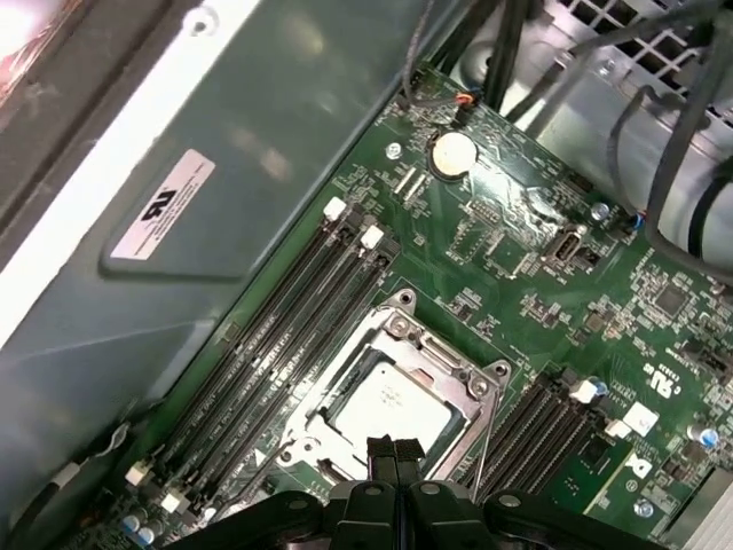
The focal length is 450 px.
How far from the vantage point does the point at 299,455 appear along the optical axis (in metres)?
0.211

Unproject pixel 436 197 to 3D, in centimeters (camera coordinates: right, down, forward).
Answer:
(3.3, -3.9, 21.4)

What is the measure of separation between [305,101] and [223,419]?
152 mm

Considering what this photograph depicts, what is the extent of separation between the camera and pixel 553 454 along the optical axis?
0.683 ft

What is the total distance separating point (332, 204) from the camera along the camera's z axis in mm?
197

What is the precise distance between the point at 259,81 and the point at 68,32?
44 millimetres

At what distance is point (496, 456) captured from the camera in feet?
0.688

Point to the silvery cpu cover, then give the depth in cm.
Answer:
[403, 342], 20.7 cm

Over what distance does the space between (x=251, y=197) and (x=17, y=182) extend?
86 mm

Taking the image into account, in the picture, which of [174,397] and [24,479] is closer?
[24,479]

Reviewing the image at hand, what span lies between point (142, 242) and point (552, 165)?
7.19 inches

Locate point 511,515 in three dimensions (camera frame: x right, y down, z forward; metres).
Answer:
(0.032, 0.051, 0.098)

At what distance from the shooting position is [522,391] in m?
0.212

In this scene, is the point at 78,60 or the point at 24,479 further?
the point at 24,479

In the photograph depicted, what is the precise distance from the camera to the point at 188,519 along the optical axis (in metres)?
0.197

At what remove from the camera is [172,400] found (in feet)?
0.708

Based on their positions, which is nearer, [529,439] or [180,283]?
[180,283]

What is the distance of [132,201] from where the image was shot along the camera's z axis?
0.093m
